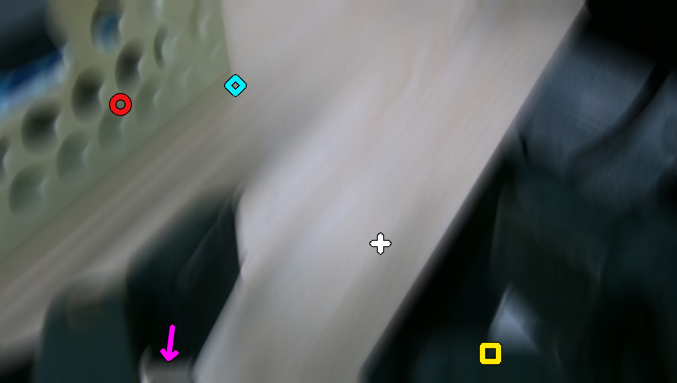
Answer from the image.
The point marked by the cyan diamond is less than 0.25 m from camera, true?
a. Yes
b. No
a.

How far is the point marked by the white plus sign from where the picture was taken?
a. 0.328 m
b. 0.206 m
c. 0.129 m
c.

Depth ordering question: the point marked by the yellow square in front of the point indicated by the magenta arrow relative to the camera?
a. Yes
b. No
b.

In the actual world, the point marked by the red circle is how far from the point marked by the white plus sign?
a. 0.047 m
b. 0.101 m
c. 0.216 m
b.

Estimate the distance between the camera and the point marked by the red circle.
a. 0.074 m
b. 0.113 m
b.

